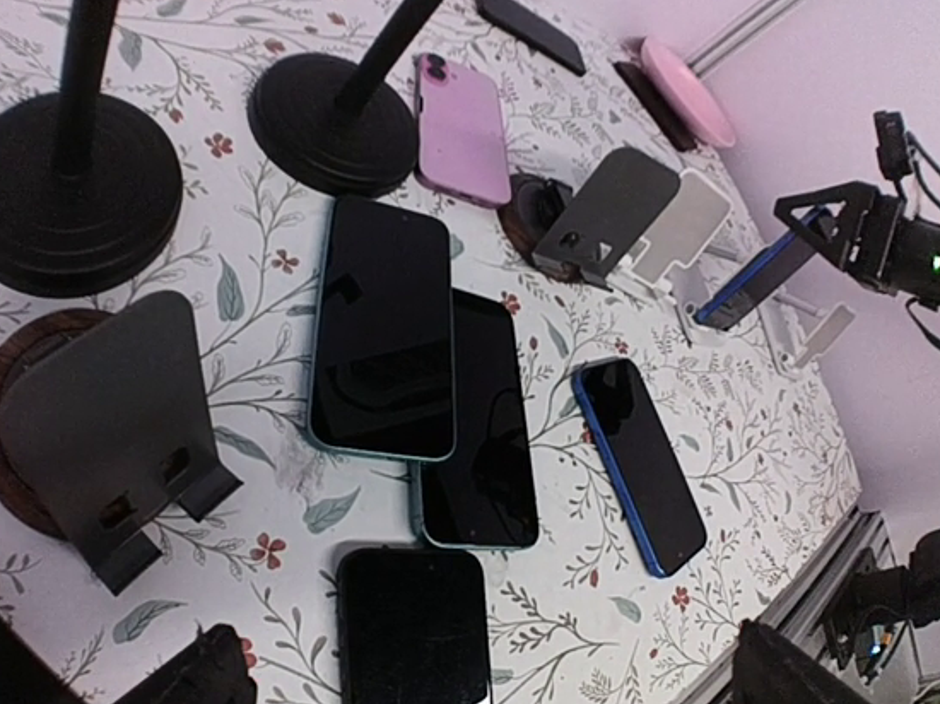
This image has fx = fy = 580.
Measured sideways from the fingers, the position of the blue-edged black phone at (621, 412) is nine centimetres right.
The along-axis distance from the fingertips to the blue-edged black phone at (621, 412) works out to twenty-seven centimetres.
